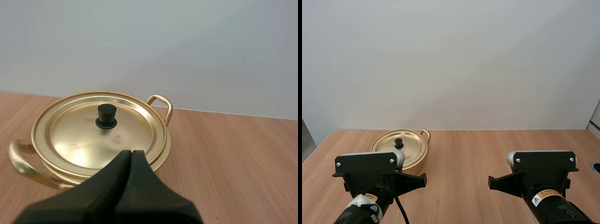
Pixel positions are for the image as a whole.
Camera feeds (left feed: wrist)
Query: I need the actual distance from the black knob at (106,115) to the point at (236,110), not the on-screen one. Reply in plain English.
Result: The point at (236,110) lies at a distance from the black knob at (106,115) of about 37.6 cm.
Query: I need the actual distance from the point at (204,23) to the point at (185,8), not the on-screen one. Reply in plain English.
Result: The point at (185,8) lies at a distance from the point at (204,23) of about 4.7 cm.
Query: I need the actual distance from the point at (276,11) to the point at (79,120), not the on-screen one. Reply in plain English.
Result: The point at (79,120) lies at a distance from the point at (276,11) of about 40.9 cm.
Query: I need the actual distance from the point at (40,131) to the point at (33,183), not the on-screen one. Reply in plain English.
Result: The point at (33,183) lies at a distance from the point at (40,131) of about 8.2 cm.
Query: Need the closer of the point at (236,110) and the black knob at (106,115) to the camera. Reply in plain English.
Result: In the depth comparison of the point at (236,110) and the black knob at (106,115), the closer one is the black knob at (106,115).
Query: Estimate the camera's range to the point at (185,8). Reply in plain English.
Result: The z-distance from the camera to the point at (185,8) is 33.5 cm.
